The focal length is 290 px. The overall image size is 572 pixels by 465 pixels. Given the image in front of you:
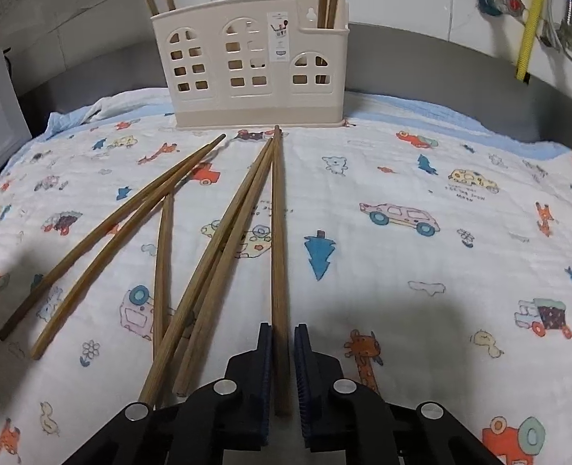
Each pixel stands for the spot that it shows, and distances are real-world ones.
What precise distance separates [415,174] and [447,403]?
0.594ft

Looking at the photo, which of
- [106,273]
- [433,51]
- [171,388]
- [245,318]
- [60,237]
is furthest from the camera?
[433,51]

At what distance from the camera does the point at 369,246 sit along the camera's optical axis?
0.164m

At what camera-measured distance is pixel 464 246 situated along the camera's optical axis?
0.163 meters

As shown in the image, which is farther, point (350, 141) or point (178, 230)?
point (350, 141)

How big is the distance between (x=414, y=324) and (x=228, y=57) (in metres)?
0.271

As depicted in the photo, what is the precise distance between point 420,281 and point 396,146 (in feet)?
0.531

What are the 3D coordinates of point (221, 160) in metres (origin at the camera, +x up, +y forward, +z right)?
(0.064, 0.240, -0.055)

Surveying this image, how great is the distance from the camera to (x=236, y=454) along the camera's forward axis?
0.284 ft

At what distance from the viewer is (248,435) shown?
59 millimetres

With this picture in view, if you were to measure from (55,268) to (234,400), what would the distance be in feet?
0.586

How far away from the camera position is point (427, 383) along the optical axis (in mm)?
104

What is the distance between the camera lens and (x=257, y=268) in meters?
0.154

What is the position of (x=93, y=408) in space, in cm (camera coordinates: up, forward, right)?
(-8.2, 9.5, -9.3)

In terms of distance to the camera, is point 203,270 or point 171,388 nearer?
point 171,388

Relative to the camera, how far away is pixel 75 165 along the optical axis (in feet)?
0.898

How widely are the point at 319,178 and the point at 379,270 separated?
0.091m

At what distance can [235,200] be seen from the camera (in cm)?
19.2

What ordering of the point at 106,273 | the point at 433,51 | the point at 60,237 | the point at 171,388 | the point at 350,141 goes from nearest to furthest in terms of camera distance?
the point at 171,388 < the point at 106,273 < the point at 60,237 < the point at 350,141 < the point at 433,51

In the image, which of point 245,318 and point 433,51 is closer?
point 245,318

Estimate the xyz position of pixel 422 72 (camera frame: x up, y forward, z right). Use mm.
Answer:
(222, 313, 184)

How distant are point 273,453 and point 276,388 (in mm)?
28

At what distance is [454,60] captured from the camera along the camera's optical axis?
28.6cm
